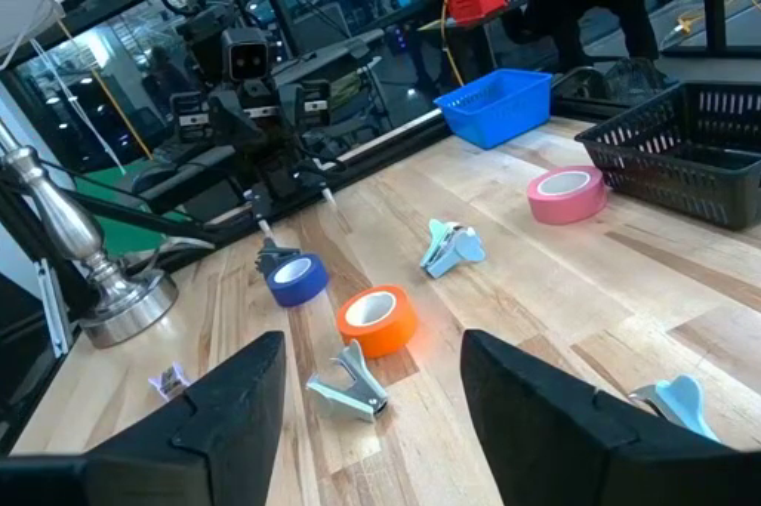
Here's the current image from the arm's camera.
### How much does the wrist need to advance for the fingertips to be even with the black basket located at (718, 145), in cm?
31.6 cm

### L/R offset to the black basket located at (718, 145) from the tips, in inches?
12.5 in right

